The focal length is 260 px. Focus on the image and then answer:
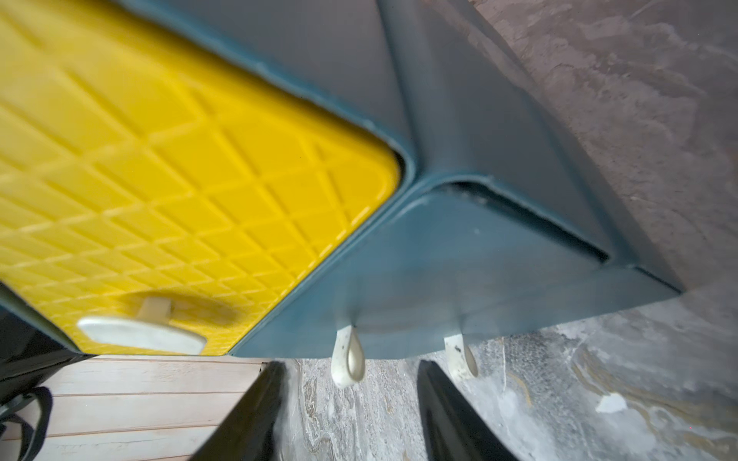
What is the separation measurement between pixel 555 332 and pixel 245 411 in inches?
6.41

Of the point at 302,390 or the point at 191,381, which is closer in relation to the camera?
the point at 302,390

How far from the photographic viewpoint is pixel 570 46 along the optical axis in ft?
0.573

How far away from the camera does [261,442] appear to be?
7.4 cm

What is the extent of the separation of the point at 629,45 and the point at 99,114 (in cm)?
23.7

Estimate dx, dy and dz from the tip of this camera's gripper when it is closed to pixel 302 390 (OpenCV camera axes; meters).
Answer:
(-0.082, 0.191, 0.313)

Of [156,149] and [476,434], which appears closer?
[156,149]

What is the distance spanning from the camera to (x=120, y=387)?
49.6 cm

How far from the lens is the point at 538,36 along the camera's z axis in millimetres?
197

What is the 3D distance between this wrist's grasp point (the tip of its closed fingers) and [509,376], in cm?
12.3

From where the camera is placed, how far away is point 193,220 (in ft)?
0.166

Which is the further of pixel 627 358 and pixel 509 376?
pixel 509 376

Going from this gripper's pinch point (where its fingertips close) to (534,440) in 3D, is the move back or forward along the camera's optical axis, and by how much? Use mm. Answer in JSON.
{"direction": "forward", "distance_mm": 49}

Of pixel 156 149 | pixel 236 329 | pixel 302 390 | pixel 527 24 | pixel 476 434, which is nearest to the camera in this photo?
pixel 156 149

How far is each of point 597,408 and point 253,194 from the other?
0.180 m

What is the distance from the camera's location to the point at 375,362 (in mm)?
277

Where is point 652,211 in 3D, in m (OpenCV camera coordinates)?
(0.144, -0.007, 0.123)

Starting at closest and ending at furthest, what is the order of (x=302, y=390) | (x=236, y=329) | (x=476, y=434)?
(x=476, y=434), (x=236, y=329), (x=302, y=390)

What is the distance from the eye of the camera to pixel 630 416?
116 millimetres

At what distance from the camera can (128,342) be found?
7.6cm

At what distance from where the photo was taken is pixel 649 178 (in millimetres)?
127

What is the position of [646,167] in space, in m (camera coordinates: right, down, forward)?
(0.147, -0.028, 0.129)

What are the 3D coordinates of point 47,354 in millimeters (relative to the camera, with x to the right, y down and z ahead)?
(-185, 72, 155)

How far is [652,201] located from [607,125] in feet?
0.158

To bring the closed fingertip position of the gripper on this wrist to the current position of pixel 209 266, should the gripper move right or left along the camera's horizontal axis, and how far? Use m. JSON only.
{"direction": "left", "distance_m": 0.036}

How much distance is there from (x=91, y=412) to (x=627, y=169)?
801 millimetres

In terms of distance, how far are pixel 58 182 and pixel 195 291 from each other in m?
0.038
